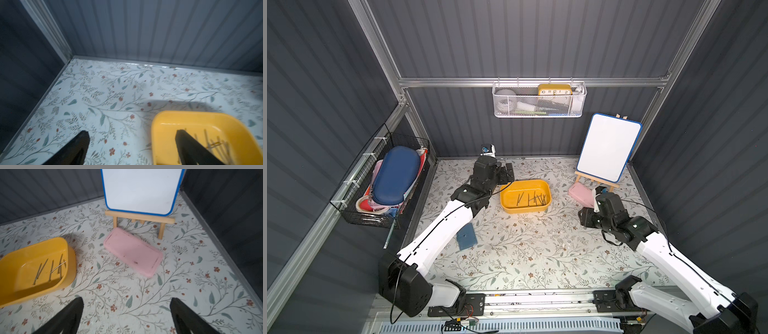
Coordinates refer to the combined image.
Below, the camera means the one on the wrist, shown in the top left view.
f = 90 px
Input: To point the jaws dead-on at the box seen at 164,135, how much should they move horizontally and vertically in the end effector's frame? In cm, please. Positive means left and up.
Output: (-9.6, -16.6)
